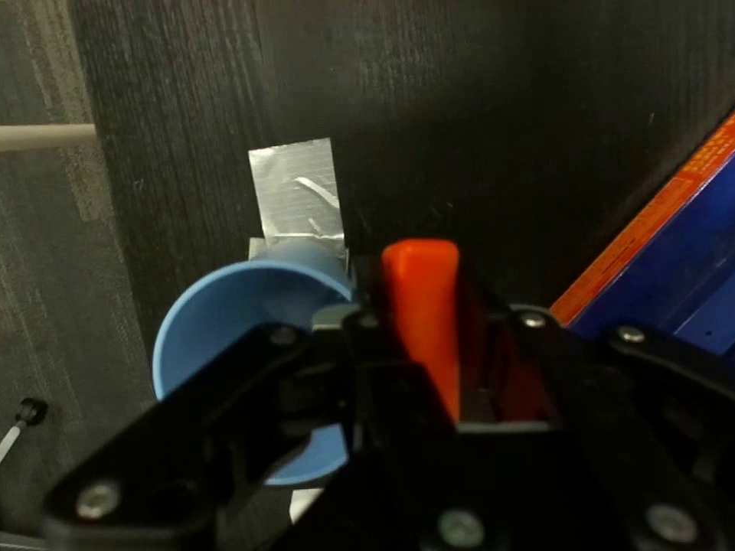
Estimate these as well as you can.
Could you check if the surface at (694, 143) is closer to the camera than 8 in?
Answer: no
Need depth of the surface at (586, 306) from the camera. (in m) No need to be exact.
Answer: It's roughly 0.32 m from the lens.
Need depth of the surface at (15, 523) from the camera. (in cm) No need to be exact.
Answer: The surface at (15, 523) sits about 151 cm away.
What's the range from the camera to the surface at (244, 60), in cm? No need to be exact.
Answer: Roughly 34 cm.
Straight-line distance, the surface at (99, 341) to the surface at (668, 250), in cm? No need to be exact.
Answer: The distance is about 138 cm.
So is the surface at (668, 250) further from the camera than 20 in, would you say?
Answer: no
